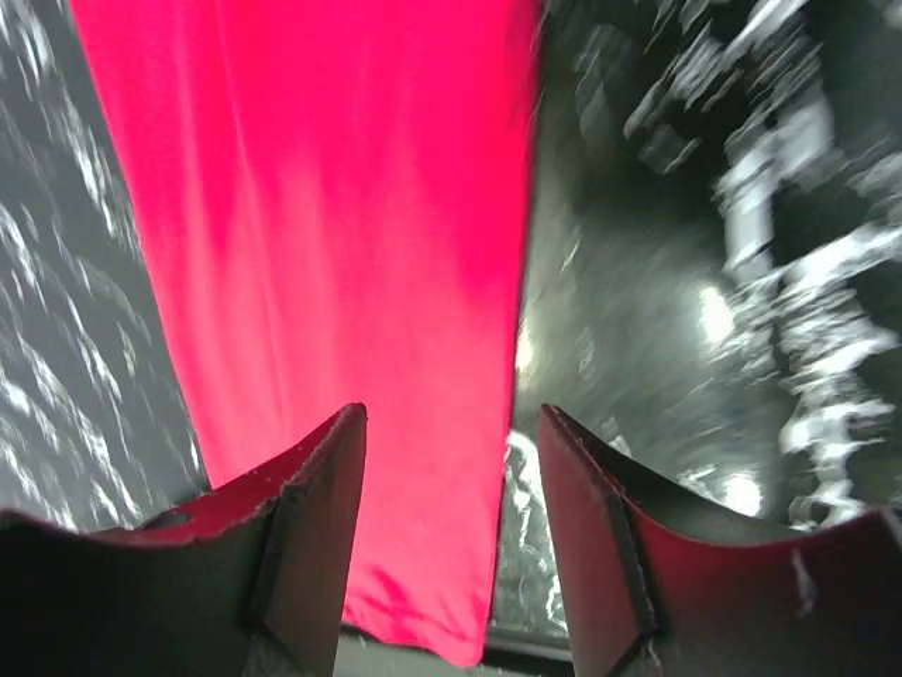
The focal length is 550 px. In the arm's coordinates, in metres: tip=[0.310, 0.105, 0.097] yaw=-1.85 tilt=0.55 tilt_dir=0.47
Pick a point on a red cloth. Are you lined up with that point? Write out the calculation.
Red cloth: pixel (324, 154)
Where the gripper would land: (537, 299)
Error right in the picture ≈ -0.091 m
Error up in the picture ≈ 0.053 m
Picture right, in the arm's axes = (cos(yaw), sin(yaw)) = (cos(-1.85), sin(-1.85)) = (-0.276, -0.961)
Picture up, in the arm's axes = (-sin(yaw), cos(yaw)) = (0.961, -0.276)
Move = error right · picture right + error up · picture up = -0.091 · (-0.276, -0.961) + 0.053 · (0.961, -0.276) = (0.076, 0.073) m
New position = tip + move = (0.310, 0.105) + (0.076, 0.073) = (0.386, 0.178) m
Distance to move = √(0.076² + 0.073²) = 0.105 m
Lined up (within 0.02 m)? 0.105 ≥ 0.02, so no
